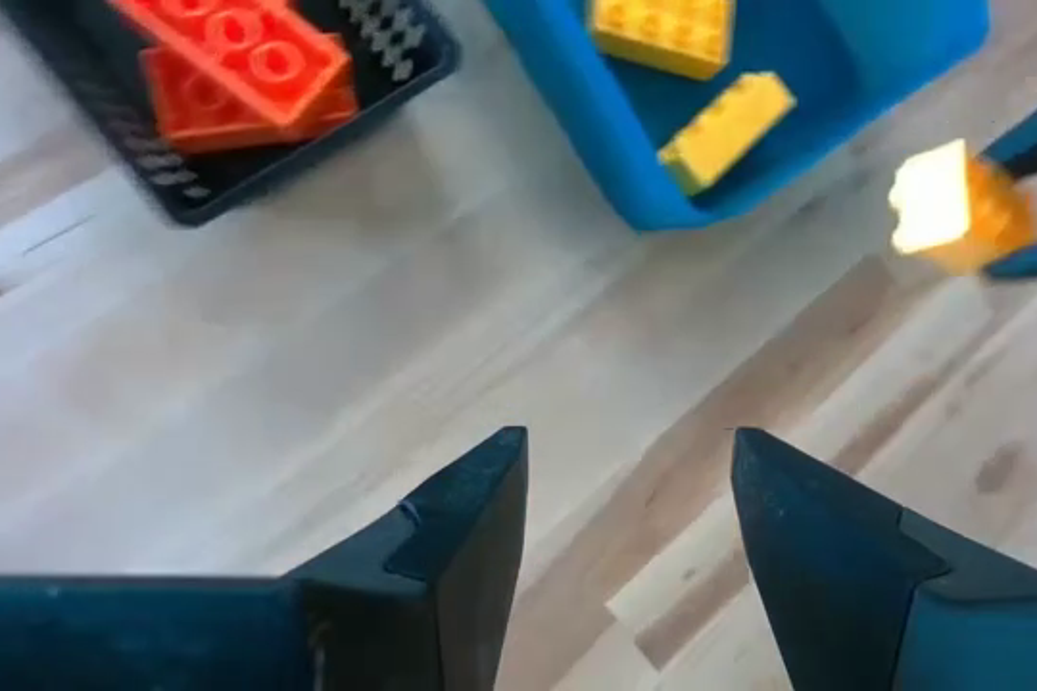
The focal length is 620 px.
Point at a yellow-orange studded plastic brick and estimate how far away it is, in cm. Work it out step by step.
Position in the image: (753, 104)
Endpoints: (706, 107), (747, 151)
Size in the image = sqrt((747 - 706)**2 + (151 - 107)**2) = 60 px
True size ~ 2.9 cm
Depth = focal length * true size / size in the image = 620 * 2.9 / 60 = 30.0 cm
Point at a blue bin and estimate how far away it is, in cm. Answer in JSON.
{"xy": [855, 50], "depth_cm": 33.2}
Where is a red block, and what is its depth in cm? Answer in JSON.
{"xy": [248, 45], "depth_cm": 20.6}
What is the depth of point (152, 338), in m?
0.24
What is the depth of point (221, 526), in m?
0.24
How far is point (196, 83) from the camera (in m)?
0.22
